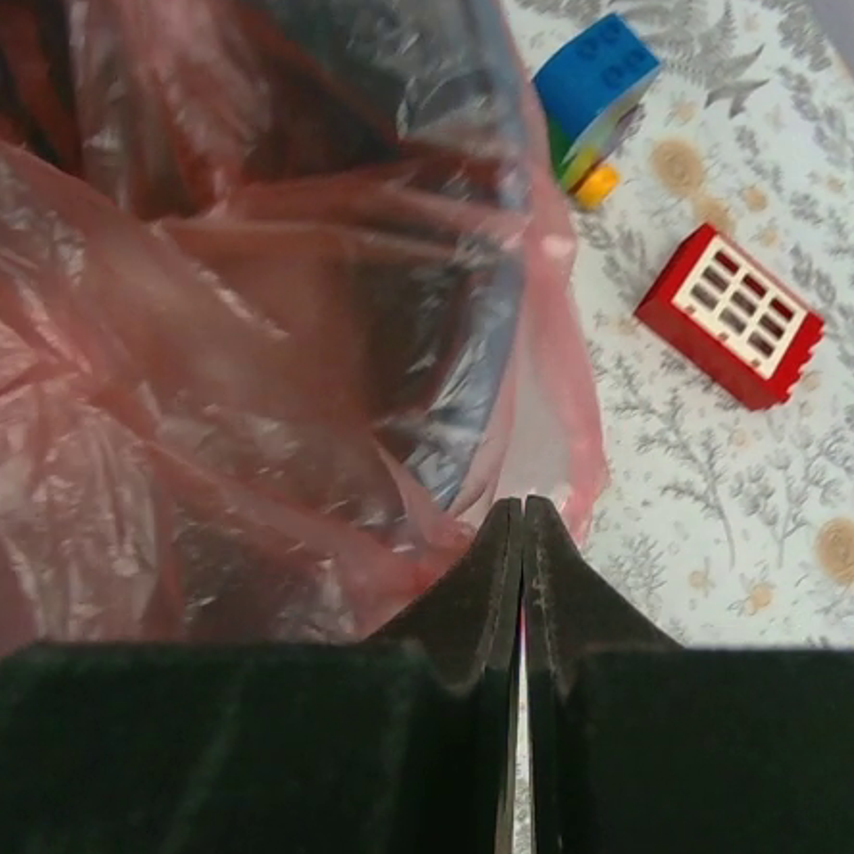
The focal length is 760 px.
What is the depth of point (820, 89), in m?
0.54
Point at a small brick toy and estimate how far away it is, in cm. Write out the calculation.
Pixel: (716, 304)
Opposite edges: (667, 265), (800, 373)
Size in pixels = sqrt((800 - 667)^2 + (373 - 265)^2) = 171 px
Actual size: about 10.1 cm
Distance from the camera = focal length * actual size / size in pixels = 760 * 10.1 / 171 = 44.9 cm
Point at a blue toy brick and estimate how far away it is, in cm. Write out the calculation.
Pixel: (604, 62)
Opposite edges: (568, 45), (614, 101)
Size in pixels = sqrt((614 - 568)^2 + (101 - 45)^2) = 72 px
Actual size: about 3.1 cm
Distance from the camera = focal length * actual size / size in pixels = 760 * 3.1 / 72 = 32.7 cm
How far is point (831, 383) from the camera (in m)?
0.49
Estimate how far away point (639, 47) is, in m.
0.34
